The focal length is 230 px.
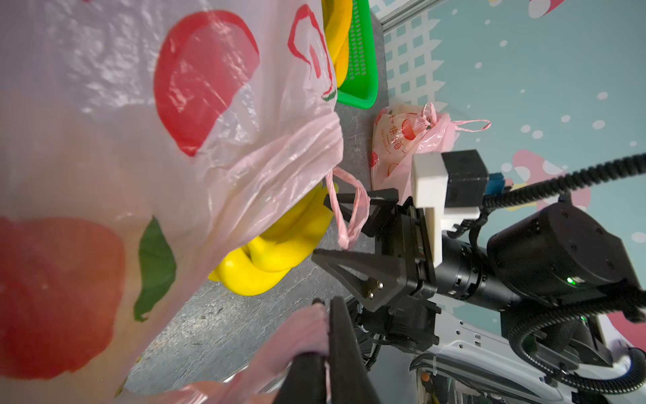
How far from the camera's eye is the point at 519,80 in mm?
569

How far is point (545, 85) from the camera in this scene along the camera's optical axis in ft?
1.764

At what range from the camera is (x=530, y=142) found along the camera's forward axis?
1.822 ft

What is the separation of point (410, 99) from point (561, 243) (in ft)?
2.245

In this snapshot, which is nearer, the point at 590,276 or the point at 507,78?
the point at 590,276

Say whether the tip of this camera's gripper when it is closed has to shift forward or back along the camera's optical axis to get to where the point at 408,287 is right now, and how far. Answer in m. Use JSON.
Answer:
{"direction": "forward", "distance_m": 0.084}

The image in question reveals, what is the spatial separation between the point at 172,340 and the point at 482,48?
870 mm

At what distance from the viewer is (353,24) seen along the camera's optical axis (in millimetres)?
425

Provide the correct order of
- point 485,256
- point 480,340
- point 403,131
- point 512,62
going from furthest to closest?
1. point 512,62
2. point 403,131
3. point 480,340
4. point 485,256

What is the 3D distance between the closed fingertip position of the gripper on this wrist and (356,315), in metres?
0.405

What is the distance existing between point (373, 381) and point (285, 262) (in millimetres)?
463

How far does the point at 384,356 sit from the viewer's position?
1.799ft

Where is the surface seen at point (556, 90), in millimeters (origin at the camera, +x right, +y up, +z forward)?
(538, 230, 526)

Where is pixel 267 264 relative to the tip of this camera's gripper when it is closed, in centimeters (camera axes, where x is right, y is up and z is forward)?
(-5.2, -0.7, 10.7)

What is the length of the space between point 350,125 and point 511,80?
0.442 metres

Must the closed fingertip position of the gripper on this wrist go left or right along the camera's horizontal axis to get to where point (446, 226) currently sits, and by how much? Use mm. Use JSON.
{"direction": "right", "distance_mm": 93}

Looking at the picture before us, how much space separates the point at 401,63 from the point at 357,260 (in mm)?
773

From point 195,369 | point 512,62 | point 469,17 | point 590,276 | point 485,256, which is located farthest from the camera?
point 469,17

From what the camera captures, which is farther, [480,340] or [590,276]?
[480,340]

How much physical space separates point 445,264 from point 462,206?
68 mm

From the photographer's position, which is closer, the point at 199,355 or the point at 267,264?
the point at 267,264

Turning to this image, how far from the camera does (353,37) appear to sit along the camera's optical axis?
428 mm

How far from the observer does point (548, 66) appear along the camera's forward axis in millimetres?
535

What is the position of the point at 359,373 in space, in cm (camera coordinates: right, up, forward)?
(0.9, -4.5, 6.1)

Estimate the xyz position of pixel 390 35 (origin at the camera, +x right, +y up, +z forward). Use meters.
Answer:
(0.225, 0.523, 0.788)

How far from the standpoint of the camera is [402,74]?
760 mm

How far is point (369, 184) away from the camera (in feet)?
1.877
